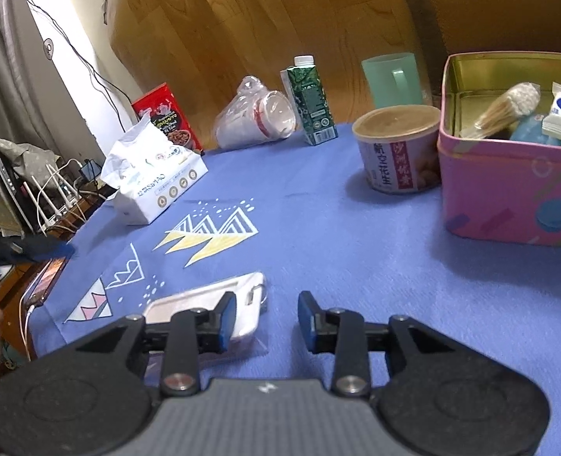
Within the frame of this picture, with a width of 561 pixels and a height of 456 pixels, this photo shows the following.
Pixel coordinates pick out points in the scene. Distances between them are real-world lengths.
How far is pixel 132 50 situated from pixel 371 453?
0.875m

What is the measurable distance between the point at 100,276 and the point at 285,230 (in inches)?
10.53

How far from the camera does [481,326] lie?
0.119 metres

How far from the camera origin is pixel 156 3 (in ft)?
1.581

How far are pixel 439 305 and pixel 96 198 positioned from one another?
93.4cm

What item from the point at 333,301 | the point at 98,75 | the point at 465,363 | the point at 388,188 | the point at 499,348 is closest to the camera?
the point at 465,363

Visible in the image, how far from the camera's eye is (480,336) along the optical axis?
4.52 inches

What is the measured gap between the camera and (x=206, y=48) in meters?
0.543

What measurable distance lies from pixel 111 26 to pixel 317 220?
2.693ft

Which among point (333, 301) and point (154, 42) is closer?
point (333, 301)

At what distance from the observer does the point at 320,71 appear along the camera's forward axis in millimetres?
483

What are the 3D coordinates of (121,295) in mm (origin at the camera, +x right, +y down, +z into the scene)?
(-177, 76, 282)

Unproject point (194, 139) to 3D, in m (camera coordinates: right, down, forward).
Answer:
(-0.194, -0.202, 0.616)

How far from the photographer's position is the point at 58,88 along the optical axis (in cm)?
64.7

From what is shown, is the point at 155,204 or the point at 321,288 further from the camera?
the point at 155,204

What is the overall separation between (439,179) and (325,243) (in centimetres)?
11.5

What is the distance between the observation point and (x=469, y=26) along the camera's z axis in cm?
27.3

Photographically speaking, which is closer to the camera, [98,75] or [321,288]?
[321,288]

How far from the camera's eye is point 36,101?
761 mm

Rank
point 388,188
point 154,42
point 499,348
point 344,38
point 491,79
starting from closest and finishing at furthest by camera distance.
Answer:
point 499,348 < point 388,188 < point 491,79 < point 344,38 < point 154,42

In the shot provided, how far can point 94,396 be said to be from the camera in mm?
44

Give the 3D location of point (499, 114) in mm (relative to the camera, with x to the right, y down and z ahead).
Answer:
(207, -105, 198)

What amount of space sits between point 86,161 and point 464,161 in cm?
96.5
